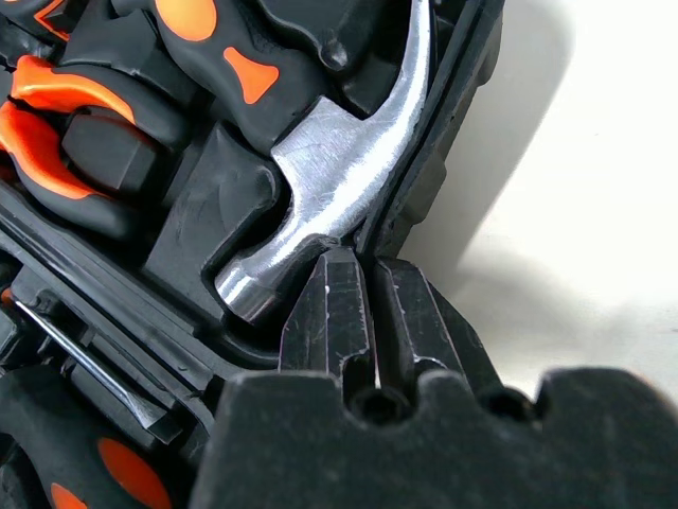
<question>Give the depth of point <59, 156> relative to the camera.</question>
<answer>That's 15.7cm.</answer>
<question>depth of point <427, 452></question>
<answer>It's roughly 5.1cm from the lens.</answer>
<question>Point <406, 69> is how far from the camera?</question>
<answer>The camera is 10.3cm from point <406, 69>.</answer>
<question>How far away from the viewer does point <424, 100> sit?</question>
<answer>Looks like 10.2cm.</answer>
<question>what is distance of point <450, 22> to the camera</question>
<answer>Around 10.7cm.</answer>
